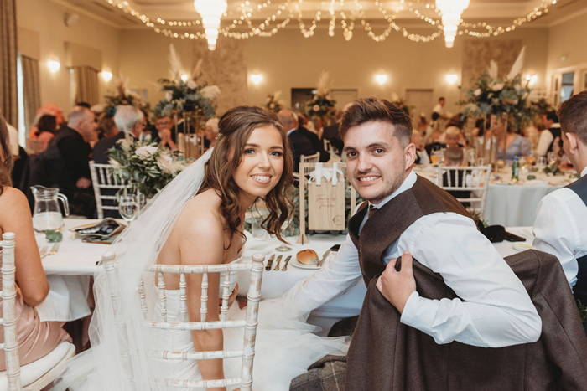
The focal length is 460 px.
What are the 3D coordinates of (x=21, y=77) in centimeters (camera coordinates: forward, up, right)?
(829, 211, -486)

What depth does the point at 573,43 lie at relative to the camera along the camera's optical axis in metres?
10.5

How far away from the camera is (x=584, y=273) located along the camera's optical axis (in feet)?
5.02

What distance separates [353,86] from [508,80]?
7.69 m

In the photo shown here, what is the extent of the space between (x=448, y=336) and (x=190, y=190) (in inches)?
39.0

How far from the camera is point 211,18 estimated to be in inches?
228

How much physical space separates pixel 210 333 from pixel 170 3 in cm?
1053

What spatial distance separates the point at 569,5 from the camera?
9.65 m

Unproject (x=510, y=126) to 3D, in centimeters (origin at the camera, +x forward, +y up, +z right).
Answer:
(618, 93, 289)

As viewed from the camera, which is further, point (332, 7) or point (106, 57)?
point (106, 57)

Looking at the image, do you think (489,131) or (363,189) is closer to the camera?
(363,189)

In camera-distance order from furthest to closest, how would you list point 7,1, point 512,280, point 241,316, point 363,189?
point 7,1 → point 241,316 → point 363,189 → point 512,280

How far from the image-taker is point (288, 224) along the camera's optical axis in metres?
2.40

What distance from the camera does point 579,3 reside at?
9.43 meters

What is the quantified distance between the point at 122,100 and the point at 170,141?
1.15m

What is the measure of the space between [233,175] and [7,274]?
0.76m

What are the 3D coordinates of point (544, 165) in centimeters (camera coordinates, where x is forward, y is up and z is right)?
(580, 38, 314)

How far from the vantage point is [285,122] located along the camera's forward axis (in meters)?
6.06

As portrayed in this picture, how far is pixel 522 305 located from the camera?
1.15 m

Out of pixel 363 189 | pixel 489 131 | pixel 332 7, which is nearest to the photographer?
pixel 363 189

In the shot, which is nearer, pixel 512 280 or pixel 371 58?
pixel 512 280

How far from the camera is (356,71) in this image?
1246 cm

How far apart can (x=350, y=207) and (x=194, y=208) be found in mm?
1115
